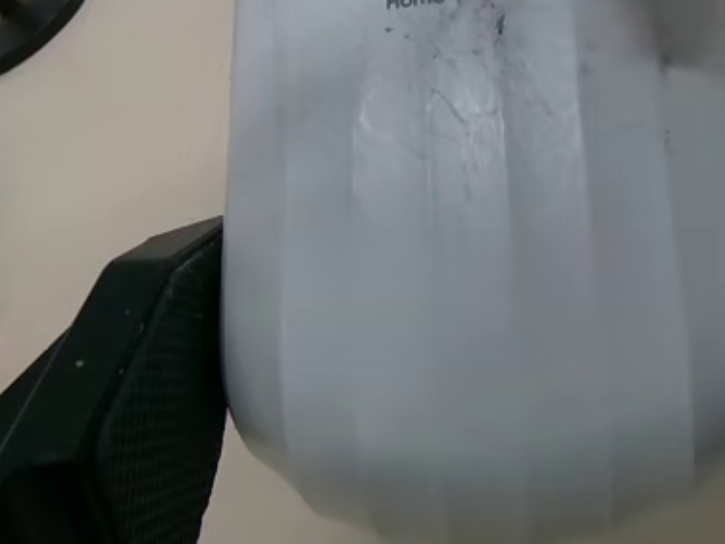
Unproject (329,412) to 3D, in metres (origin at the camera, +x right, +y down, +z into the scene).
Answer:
(-0.003, 0.014, 0.077)

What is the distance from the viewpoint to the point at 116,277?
0.08 metres

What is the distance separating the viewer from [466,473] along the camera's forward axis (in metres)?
0.07

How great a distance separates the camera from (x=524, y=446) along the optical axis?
7.3cm

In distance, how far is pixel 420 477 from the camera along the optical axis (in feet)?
0.25

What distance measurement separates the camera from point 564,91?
7.4 cm

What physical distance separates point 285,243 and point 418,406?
0.02m

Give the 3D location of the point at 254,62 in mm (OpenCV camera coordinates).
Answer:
(-13, -25, 88)

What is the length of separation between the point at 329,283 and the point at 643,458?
35 millimetres

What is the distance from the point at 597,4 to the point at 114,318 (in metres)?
0.06

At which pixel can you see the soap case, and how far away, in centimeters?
[495, 218], 7.3 centimeters

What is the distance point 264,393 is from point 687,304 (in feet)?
0.14

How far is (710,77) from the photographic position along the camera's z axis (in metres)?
0.07

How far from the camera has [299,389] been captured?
0.08 metres

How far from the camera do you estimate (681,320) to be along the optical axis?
0.231 feet
